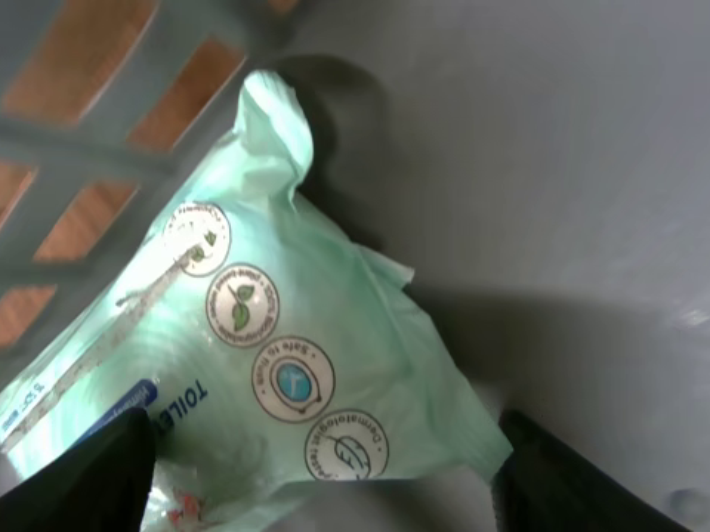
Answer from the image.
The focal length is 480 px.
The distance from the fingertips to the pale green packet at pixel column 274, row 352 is 2.4 cm.
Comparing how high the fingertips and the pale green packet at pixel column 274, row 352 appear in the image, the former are lower.
